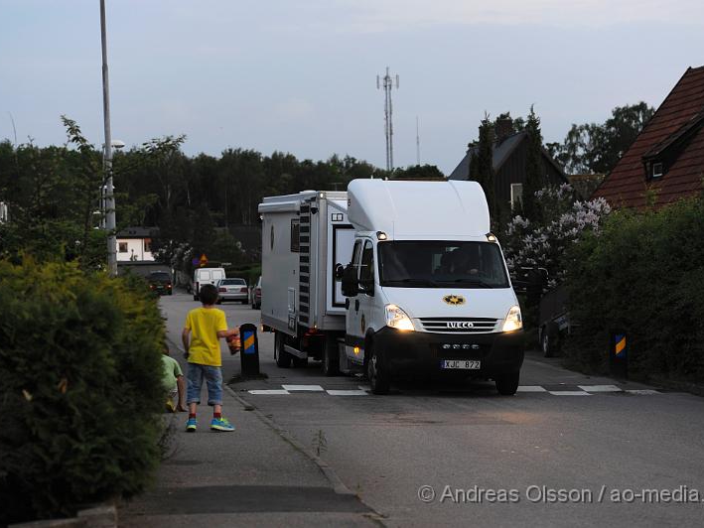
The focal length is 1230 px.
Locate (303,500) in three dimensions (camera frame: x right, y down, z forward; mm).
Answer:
(-342, 1666, 8680)

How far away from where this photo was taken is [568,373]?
22.6 m

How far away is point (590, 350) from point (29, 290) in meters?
16.3

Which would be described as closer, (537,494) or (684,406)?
(537,494)

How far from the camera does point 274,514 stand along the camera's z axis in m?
8.13

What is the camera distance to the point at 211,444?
11710mm

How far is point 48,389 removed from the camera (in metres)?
7.13

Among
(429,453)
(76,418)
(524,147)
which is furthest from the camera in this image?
(524,147)

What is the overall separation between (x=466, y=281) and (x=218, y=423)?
239 inches

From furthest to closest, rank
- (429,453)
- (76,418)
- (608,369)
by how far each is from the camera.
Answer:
(608,369) > (429,453) > (76,418)

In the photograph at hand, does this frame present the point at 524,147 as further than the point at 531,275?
Yes

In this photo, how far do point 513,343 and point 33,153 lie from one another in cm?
761

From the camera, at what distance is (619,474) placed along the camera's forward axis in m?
10.3

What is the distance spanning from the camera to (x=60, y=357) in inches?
285

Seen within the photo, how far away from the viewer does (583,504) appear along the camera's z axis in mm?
8930

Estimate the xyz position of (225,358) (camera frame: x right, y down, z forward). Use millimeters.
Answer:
(-2797, 2103, 27358)

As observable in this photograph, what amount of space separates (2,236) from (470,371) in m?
6.98

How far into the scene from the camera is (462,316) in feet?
55.6

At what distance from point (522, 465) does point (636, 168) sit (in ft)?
96.3

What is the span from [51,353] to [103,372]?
0.34 metres

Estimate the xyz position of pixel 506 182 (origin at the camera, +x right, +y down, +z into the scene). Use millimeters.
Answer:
(8813, -4661, 70191)

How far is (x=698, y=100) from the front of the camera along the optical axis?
38036 mm

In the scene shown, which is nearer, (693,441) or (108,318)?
(108,318)
